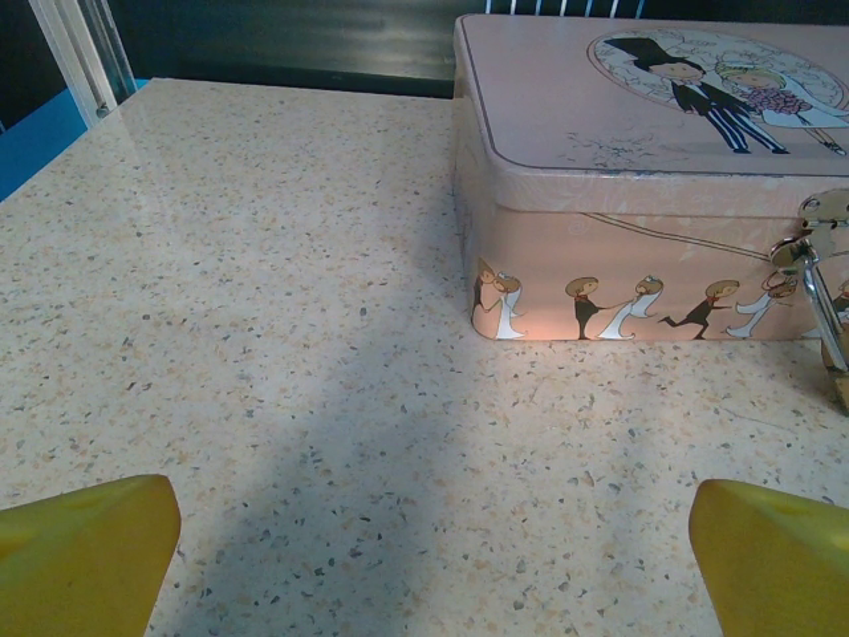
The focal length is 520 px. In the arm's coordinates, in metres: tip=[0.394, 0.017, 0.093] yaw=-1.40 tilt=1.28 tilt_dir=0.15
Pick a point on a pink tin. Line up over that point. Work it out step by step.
Pink tin: pixel (638, 158)
Going straight down, the gripper lands: below the image
Gap right in the image ~ 0.071 m
Gap up in the image ~ 0.126 m
Image right, in the arm's axes = (cos(yaw), sin(yaw)) = (cos(-1.40), sin(-1.40)) = (0.170, -0.985)
Image up, in the arm's axes = (-sin(yaw), cos(yaw)) = (0.985, 0.170)
Move = gap right * image right + gap up * image up = 0.071 * (0.170, -0.985) + 0.126 * (0.985, 0.170) = (0.136, -0.049) m
Goal = tip + move = (0.394, 0.017) + (0.136, -0.049) = (0.530, -0.032) m
Length of the move = sqrt(0.136**2 + (-0.049)**2) = 0.145 m
Lined up before the move (within 0.02 m)? 0.145 >= 0.02, so no
